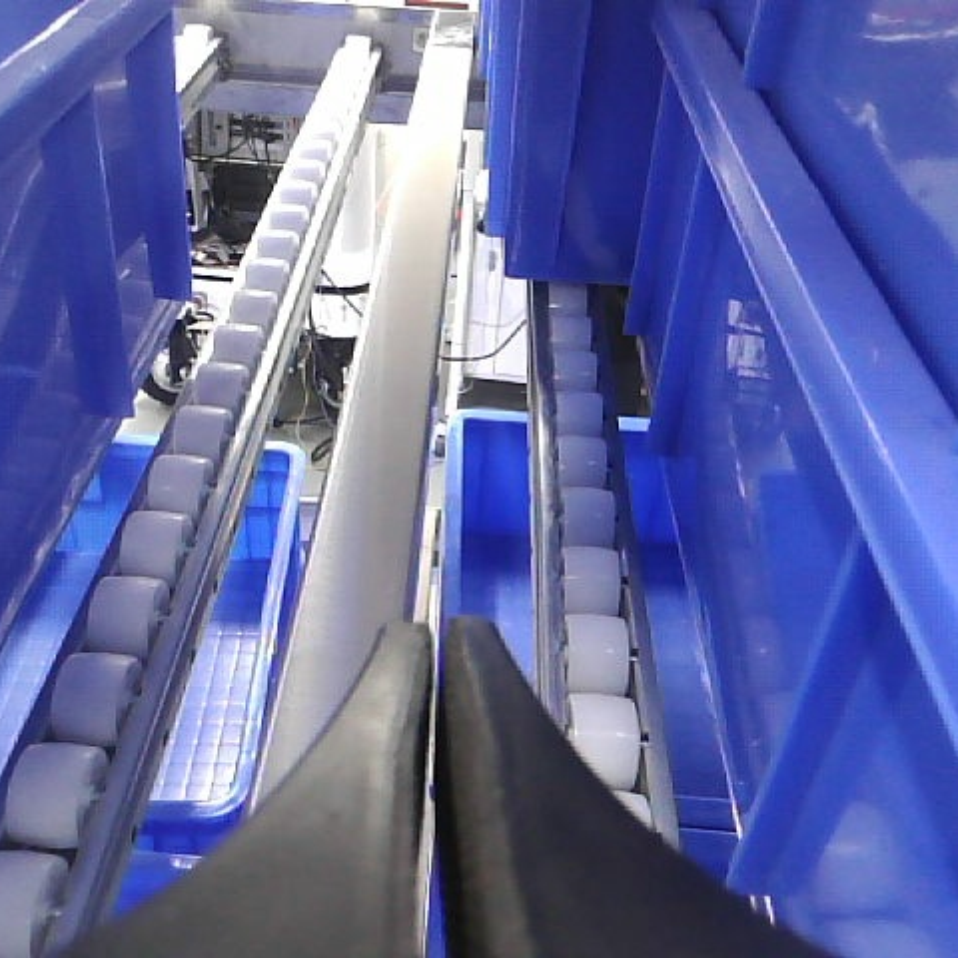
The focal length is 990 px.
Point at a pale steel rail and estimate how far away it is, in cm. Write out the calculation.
Pixel: (384, 460)
Endpoints: (342, 413), (430, 432)
Apparent size = sqrt((430 - 342)^2 + (432 - 413)^2) = 90 px
Real size: about 3.8 cm
Depth = focal length * real size / apparent size = 990 * 3.8 / 90 = 41.8 cm
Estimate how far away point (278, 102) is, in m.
0.942
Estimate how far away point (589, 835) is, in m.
0.071
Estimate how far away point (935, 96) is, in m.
0.211
